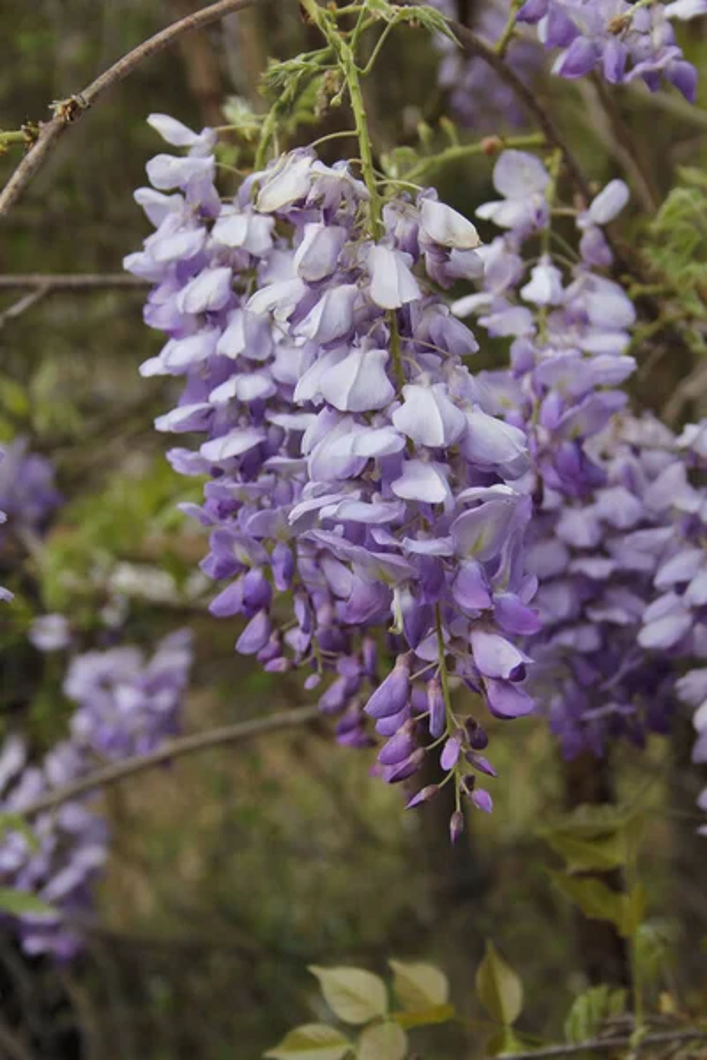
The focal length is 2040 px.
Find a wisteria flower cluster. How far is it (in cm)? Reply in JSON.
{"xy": [343, 446], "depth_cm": 49.7}
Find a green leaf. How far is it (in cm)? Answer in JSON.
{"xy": [596, 838], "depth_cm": 67.5}
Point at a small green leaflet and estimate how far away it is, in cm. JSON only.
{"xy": [352, 993], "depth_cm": 64.6}
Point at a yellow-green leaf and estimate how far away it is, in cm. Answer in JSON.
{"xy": [311, 1044], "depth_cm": 63.7}
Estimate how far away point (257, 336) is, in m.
0.562
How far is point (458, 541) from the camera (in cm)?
50.1
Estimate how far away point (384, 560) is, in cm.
49.9
